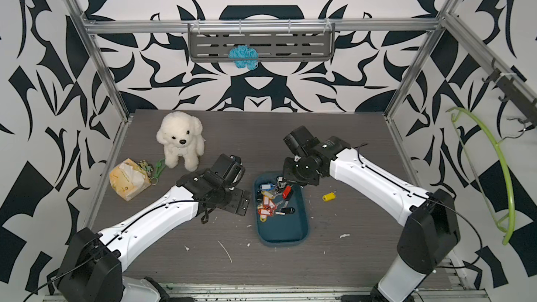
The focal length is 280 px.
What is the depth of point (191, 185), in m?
0.584
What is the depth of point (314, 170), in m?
0.627
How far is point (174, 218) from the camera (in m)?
0.516
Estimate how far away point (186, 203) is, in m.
0.542
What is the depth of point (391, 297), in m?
0.635
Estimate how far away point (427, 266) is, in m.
0.468
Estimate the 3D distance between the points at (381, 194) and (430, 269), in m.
0.140
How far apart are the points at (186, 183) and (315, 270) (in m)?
0.504
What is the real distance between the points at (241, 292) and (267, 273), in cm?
9.2
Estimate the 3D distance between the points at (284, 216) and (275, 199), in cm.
6.6
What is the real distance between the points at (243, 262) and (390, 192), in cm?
51.1
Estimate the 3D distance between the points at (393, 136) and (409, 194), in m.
0.804
